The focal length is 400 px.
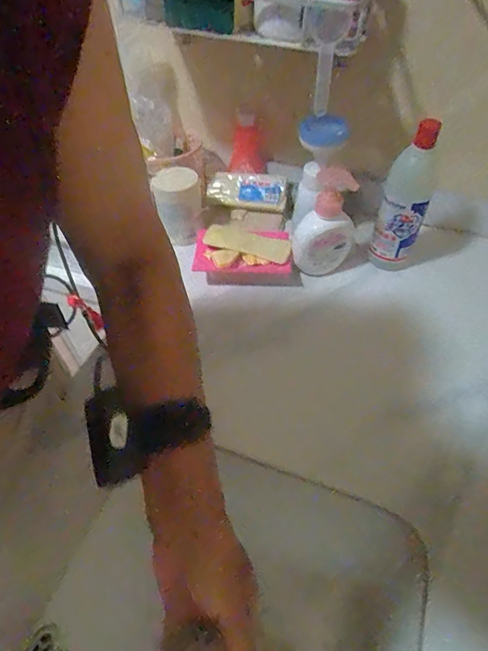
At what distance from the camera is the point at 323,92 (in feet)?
1.564

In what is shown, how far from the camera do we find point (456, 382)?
0.534 metres

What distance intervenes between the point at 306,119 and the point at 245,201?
179mm

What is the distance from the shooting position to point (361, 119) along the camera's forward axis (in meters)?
0.606

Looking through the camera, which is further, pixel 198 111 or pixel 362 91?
pixel 198 111

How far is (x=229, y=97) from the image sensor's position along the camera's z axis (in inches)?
25.94

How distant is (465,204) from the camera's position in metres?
0.703

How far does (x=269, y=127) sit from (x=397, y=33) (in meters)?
0.213

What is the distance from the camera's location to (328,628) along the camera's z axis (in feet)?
1.331

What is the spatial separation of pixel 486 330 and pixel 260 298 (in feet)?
1.066

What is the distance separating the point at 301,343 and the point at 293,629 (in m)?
0.341

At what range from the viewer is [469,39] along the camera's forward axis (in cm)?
44.5

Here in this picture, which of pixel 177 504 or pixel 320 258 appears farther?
pixel 320 258

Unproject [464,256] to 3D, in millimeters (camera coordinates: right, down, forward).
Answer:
(378, -119, 694)

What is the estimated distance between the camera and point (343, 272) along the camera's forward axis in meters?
0.632

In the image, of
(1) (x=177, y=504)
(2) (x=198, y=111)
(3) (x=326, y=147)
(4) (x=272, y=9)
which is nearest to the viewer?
(1) (x=177, y=504)

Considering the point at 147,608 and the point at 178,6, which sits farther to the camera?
the point at 178,6

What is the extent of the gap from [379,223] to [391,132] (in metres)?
0.121

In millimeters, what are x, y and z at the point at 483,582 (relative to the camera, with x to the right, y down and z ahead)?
(218, 234, 368)

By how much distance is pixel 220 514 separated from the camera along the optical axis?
333mm

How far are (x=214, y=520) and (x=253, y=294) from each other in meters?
0.351

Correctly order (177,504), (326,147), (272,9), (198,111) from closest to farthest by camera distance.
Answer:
(177,504), (272,9), (326,147), (198,111)

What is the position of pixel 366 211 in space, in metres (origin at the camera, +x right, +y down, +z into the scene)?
(0.181, -0.169, 0.597)
